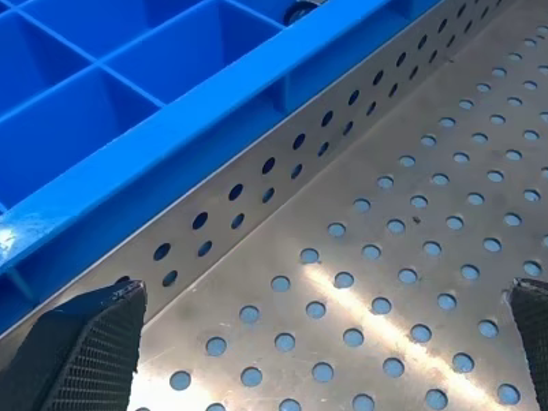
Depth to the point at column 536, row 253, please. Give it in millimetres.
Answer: About 203 millimetres
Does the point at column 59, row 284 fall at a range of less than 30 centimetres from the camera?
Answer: Yes
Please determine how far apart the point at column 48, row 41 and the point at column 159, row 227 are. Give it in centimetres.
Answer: About 9.8 centimetres
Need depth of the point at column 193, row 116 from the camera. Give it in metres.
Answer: About 0.159 metres
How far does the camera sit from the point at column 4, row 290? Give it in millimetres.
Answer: About 132 millimetres
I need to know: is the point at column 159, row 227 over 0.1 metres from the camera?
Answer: Yes
